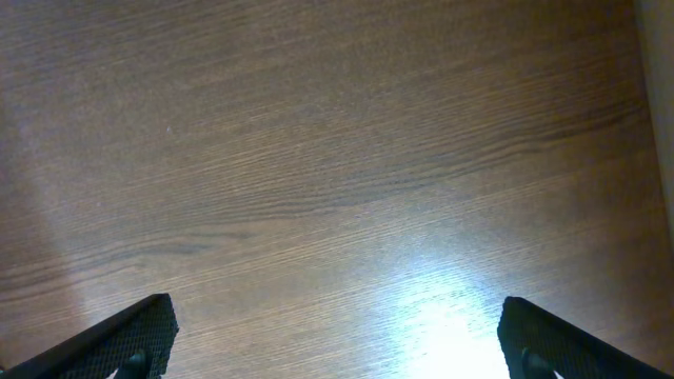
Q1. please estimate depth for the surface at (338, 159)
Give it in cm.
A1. 29.5

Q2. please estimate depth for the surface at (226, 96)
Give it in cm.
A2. 28.6

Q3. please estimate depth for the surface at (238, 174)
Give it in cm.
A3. 29.3

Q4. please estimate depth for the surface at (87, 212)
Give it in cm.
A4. 29.1

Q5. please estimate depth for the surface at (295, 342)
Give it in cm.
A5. 30.8

